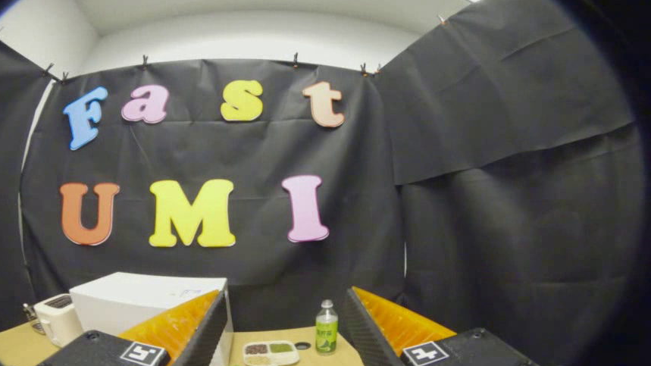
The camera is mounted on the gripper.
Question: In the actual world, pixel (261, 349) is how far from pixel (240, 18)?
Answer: About 2.101 meters

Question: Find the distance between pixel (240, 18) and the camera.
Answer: About 1.286 meters

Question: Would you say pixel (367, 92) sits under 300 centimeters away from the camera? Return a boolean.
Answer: True

